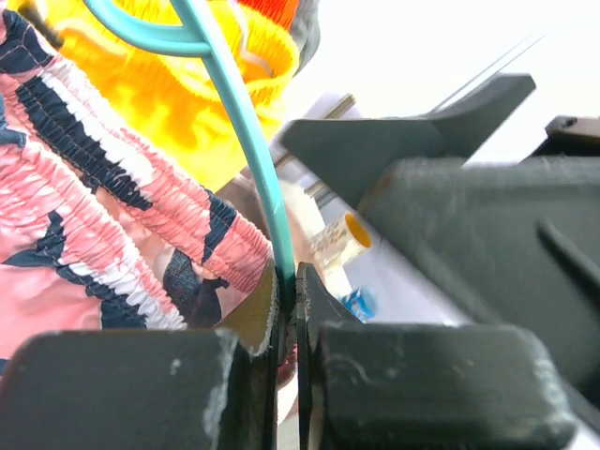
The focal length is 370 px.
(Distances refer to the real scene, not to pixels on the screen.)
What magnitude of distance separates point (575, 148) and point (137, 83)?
260 mm

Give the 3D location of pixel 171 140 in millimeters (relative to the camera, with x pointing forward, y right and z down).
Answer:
(325, -115, -77)

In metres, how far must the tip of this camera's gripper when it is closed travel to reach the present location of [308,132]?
0.058

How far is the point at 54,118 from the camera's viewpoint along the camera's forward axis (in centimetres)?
12.8

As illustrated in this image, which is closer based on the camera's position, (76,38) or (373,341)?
(373,341)

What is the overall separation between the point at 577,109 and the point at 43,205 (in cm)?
90.5

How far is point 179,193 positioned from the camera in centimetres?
14.3

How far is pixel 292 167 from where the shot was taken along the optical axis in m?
0.876

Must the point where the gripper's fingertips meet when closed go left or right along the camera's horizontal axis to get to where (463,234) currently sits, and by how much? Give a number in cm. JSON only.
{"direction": "right", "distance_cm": 3.4}

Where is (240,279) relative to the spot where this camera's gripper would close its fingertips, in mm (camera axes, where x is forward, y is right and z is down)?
(7, -22, 4)

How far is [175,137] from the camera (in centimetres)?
32.3

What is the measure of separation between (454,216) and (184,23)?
0.080 metres

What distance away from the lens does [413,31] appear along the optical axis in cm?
66.1

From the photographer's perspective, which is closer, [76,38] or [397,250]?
[397,250]

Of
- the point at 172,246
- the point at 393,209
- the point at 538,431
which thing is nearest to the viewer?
the point at 538,431

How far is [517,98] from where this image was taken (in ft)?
0.551

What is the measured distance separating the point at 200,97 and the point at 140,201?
0.543 feet

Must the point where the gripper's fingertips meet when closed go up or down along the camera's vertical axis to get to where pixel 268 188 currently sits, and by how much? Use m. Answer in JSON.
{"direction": "up", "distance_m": 0.030}

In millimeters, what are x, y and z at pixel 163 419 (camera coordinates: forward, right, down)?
(30, -11, 16)

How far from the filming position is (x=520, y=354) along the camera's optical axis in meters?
0.034

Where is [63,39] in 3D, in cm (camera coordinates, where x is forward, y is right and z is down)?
(21.1, -13.8, -10.8)

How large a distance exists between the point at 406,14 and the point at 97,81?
1.840ft

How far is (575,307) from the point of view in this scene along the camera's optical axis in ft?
0.258

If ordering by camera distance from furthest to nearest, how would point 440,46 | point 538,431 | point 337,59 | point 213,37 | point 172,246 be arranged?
point 440,46, point 337,59, point 172,246, point 213,37, point 538,431

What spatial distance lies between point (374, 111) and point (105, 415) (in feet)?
2.458

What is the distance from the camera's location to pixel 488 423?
0.030 m
